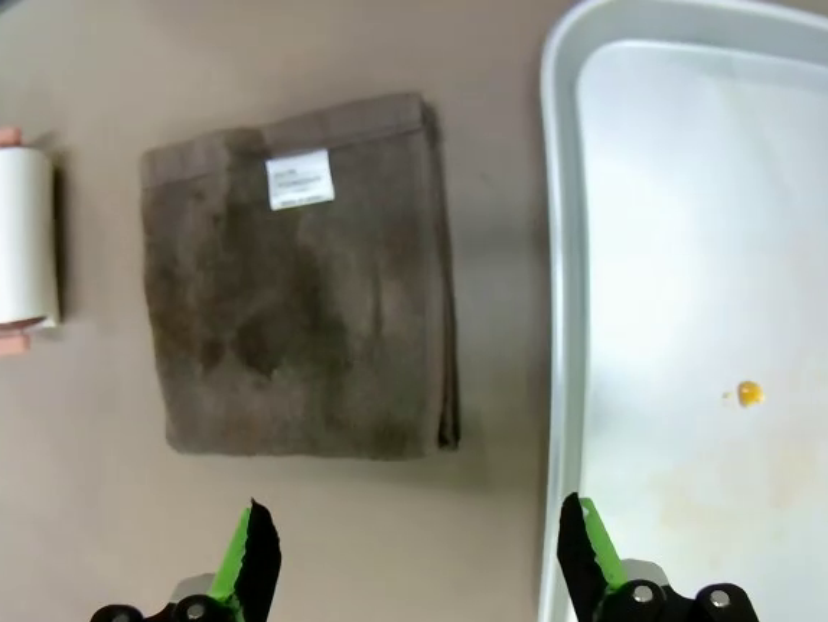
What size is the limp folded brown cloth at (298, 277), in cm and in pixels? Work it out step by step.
True span ~ 15.9 cm
Edge pixels: (282, 121), (317, 454)
Span in pixels = sqrt((317 - 282)**2 + (454 - 121)**2) = 335 px
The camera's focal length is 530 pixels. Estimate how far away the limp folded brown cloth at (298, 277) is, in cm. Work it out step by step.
Depth = focal length * true span / span in pixels = 530 * 15.9 / 335 = 25.2 cm
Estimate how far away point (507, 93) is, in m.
0.215
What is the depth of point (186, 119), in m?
0.252
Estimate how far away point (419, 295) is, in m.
0.228
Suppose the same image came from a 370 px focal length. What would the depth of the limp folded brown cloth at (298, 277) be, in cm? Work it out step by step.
Depth = focal length * true span / span in pixels = 370 * 15.9 / 335 = 17.6 cm
